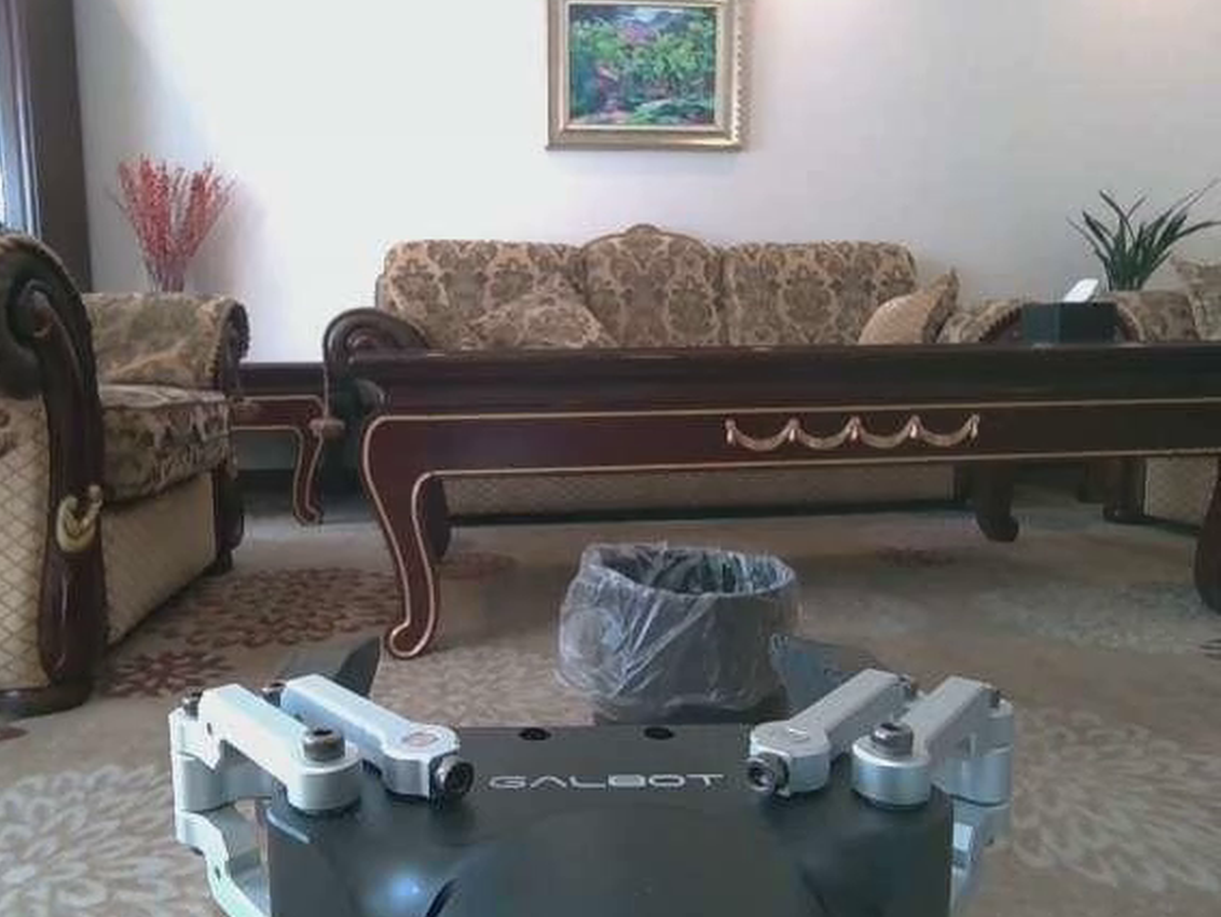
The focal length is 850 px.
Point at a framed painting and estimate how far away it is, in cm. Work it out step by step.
Position in the image: (643, 48)
Endpoints: (551, 63), (741, 63)
Apparent size = 741 − 551 = 190 px
True size ≈ 76.6 cm
Distance from the camera = focal length × true size ÷ apparent size = 850 × 76.6 ÷ 190 = 342.7 cm
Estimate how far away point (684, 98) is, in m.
3.414
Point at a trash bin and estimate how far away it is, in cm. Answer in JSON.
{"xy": [667, 628], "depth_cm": 82.7}
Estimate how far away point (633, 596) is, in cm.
85.4
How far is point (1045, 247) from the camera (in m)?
3.588
